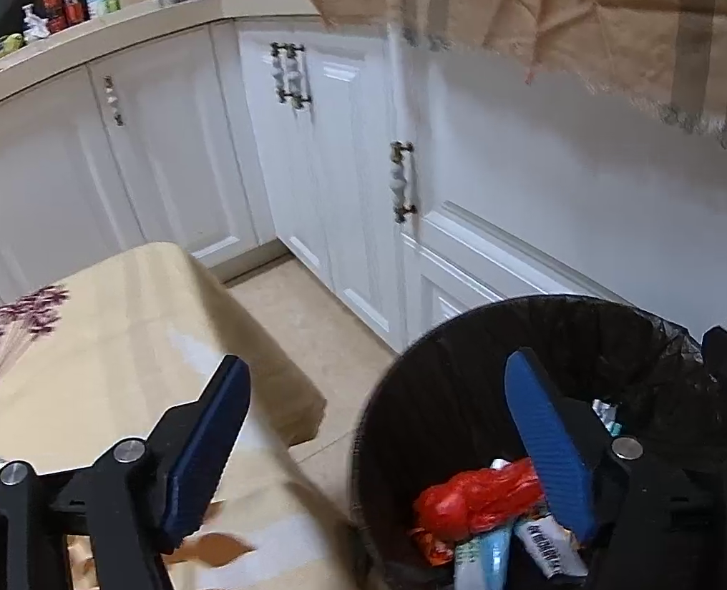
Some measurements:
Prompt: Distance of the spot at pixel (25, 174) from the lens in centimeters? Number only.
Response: 75.4

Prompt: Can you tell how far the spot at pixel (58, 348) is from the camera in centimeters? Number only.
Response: 23.7

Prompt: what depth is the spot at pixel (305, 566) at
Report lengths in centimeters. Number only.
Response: 14.2

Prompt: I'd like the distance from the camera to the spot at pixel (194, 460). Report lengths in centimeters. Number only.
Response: 8.3

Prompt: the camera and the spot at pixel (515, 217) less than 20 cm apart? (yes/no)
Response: No

